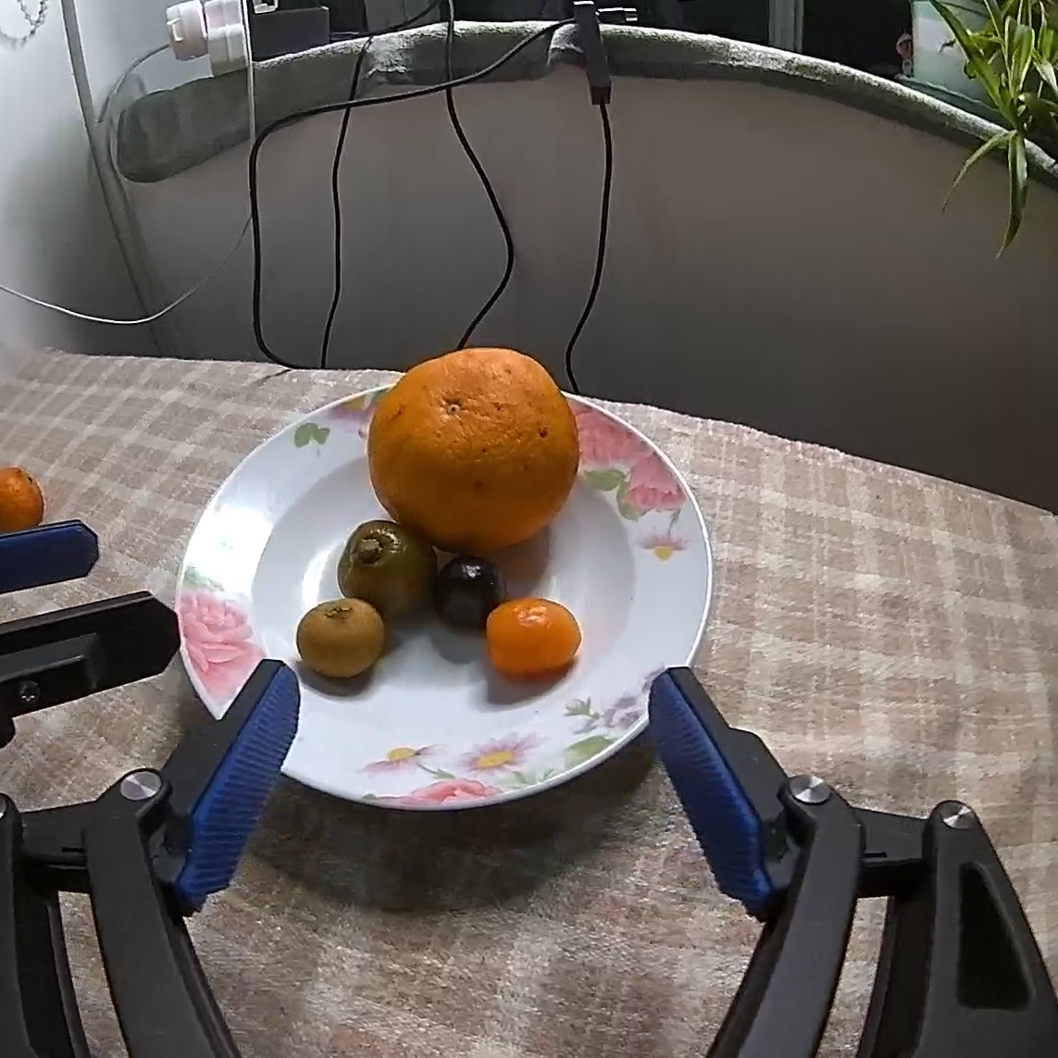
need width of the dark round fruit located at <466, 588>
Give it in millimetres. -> 20 millimetres
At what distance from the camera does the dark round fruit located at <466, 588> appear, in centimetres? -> 17.7 centimetres
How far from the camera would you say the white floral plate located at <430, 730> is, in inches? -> 6.1 inches
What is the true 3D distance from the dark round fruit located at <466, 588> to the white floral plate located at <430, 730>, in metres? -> 0.046 metres
